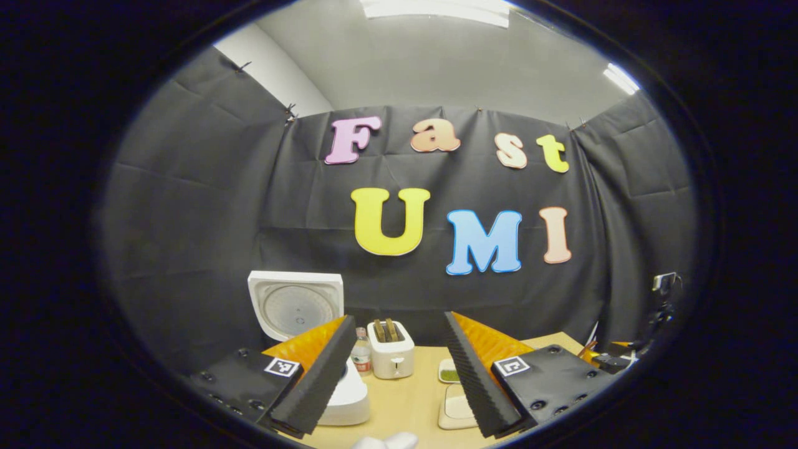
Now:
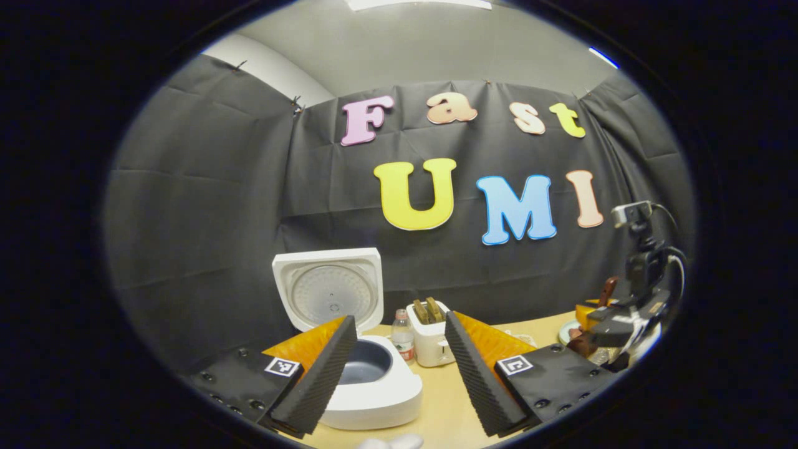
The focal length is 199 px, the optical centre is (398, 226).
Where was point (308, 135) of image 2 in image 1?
[296, 148]
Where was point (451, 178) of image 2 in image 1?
[423, 209]
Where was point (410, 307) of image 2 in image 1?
[371, 325]
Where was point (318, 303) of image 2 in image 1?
[286, 316]
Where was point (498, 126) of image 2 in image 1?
[479, 158]
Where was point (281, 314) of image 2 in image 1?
[254, 322]
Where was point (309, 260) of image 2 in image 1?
[280, 280]
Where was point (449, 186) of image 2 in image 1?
[421, 216]
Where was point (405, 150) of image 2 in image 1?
[384, 176]
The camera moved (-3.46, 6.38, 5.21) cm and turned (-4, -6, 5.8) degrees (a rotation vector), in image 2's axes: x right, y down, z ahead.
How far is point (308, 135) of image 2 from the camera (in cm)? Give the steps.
In image 1: (296, 148)
Lens distortion: too large to triangulate
Estimated depth: about 97.8 cm
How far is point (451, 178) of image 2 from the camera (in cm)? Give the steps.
In image 1: (423, 209)
Lens distortion: too large to triangulate
Estimated depth: about 80.9 cm
